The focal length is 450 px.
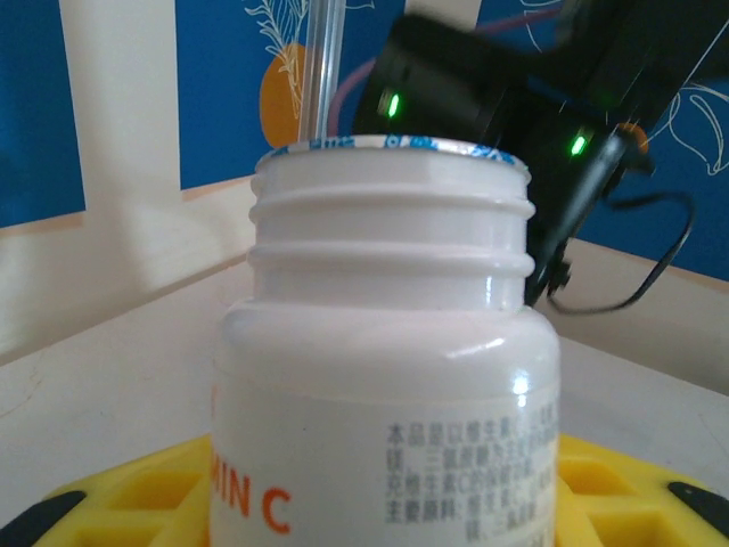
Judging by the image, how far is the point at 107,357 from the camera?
45.6 centimetres

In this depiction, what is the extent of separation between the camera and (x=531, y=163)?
0.20m

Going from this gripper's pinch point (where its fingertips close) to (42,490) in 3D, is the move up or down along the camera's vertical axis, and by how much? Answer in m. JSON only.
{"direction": "down", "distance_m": 0.122}

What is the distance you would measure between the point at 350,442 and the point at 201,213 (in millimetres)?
622

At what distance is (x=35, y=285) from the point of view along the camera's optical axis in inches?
17.51

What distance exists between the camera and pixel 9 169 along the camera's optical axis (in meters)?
0.40

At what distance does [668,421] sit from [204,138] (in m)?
0.65

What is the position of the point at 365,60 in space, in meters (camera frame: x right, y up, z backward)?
(0.000, 0.336, -0.707)

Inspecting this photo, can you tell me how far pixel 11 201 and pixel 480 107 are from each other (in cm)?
42.8

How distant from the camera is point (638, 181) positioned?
22.88 inches

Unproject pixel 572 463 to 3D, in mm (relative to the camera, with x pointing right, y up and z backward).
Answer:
(32, -29, -68)

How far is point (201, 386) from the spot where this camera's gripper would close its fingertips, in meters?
0.39

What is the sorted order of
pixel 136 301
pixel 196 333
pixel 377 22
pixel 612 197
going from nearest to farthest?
pixel 196 333 < pixel 136 301 < pixel 612 197 < pixel 377 22

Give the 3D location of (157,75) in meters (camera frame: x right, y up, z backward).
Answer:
(-0.231, 0.220, -0.495)

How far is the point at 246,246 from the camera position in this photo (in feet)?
2.38

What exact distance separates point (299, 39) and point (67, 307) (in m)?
0.50

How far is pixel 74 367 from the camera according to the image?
0.44m

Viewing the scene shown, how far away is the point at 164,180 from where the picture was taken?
1.789 feet

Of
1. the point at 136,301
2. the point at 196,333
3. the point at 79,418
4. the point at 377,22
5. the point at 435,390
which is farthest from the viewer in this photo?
the point at 377,22

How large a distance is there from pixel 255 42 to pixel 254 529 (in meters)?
0.67

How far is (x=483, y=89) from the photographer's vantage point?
197 mm

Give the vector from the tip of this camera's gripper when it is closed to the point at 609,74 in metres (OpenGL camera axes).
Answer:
(0.093, 0.111, -0.078)

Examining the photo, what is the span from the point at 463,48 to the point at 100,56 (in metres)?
0.40

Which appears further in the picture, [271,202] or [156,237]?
[156,237]

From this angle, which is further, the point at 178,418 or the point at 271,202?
the point at 178,418

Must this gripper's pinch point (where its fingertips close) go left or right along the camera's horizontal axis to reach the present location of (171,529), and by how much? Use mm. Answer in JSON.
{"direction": "left", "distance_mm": 25}

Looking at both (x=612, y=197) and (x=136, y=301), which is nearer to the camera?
(x=136, y=301)
